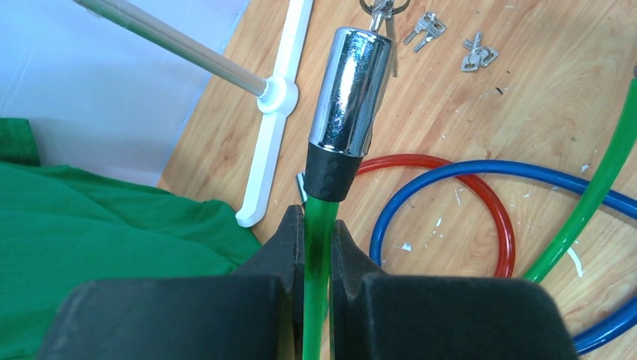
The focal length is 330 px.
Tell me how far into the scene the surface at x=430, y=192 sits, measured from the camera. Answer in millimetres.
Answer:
329 millimetres.
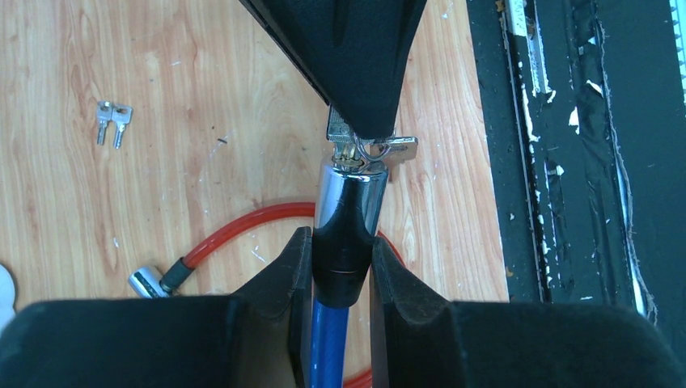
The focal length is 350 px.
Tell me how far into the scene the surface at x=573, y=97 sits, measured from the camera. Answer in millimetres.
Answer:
281 millimetres.
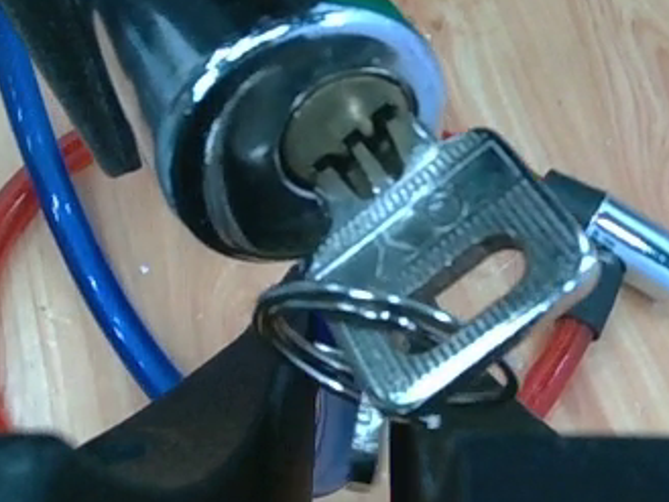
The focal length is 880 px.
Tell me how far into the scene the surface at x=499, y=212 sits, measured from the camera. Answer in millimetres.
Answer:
78 millimetres.
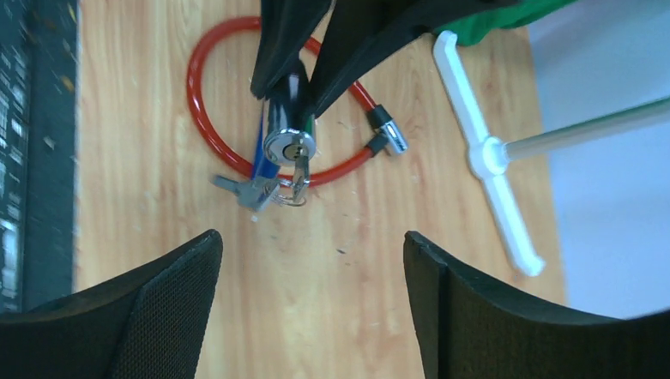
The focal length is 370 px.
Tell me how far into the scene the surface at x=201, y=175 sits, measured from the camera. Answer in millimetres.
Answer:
314 millimetres.
